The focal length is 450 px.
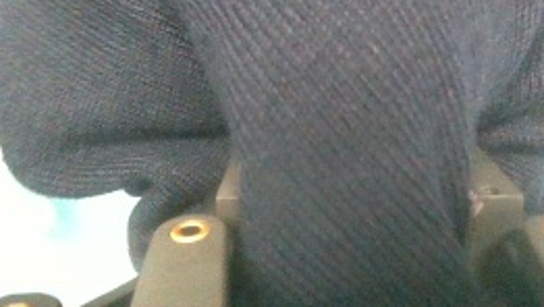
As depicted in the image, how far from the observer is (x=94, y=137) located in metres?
0.095

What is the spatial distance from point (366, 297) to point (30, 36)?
0.268 ft

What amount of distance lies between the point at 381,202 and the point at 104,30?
62mm

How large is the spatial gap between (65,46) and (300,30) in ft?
0.167

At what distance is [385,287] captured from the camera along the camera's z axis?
0.244ft

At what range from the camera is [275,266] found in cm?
7.6

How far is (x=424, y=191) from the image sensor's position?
69 mm

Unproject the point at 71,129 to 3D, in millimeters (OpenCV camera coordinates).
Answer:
(-40, -5, 94)

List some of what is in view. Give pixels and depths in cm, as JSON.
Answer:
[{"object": "navy cloth", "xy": [345, 140], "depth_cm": 6.7}]

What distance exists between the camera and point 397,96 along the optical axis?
0.218ft

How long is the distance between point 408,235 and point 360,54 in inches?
1.16

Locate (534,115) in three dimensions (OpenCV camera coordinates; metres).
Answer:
(0.054, -0.008, 0.088)

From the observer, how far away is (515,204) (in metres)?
0.075

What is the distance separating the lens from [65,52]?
0.300 feet

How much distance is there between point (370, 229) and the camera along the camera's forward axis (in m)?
0.071
